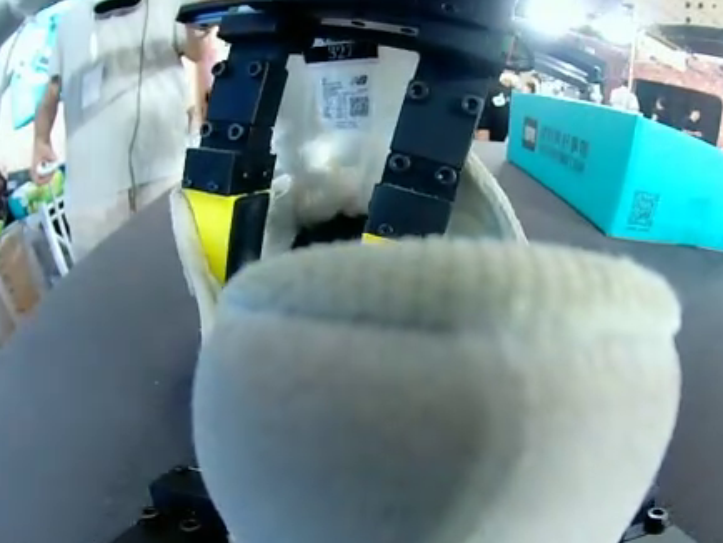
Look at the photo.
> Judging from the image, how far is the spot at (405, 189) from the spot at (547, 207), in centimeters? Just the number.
36.5
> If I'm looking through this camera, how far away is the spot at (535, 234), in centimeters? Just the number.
31.4
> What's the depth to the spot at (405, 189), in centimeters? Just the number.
9.1
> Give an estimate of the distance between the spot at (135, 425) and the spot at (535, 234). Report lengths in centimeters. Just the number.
35.7
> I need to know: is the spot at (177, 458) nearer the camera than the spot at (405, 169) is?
no
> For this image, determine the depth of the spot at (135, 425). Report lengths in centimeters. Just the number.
14.5
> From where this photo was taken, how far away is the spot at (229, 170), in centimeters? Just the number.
9.7
